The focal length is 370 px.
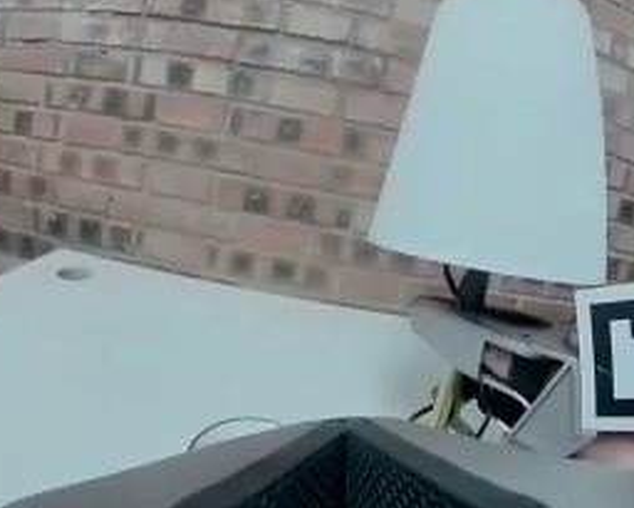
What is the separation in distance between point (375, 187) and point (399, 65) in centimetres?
21.0

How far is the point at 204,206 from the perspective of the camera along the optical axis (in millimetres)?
628

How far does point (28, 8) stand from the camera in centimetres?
52.2

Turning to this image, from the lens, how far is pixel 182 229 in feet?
2.095

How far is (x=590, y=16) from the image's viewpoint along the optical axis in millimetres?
521

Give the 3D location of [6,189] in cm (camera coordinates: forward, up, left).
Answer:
(61.8, 11.6, 62.3)

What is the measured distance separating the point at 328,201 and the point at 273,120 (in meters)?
0.165

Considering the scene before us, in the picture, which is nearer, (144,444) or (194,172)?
(144,444)

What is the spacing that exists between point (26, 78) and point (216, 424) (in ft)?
2.310

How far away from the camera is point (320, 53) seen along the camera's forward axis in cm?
55.7

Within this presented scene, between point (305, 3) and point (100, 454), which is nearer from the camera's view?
point (100, 454)

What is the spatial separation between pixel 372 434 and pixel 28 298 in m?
0.552

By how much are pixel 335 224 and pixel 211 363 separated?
31.1cm

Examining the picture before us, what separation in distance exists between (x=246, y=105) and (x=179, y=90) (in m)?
0.120

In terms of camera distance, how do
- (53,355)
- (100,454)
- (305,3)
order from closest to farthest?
1. (100,454)
2. (53,355)
3. (305,3)

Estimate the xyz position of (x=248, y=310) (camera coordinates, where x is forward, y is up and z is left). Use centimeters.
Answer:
(59.3, -9.2, 10.9)

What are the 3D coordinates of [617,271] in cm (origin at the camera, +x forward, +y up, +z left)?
(65.9, -4.9, -63.3)

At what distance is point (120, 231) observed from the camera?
64.0cm

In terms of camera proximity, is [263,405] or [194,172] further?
[194,172]

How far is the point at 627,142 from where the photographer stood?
586 mm

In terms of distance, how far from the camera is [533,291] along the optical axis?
2.199ft

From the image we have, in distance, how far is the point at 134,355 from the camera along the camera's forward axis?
0.416 meters

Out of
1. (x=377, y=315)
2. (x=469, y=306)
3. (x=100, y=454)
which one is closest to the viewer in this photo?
(x=469, y=306)
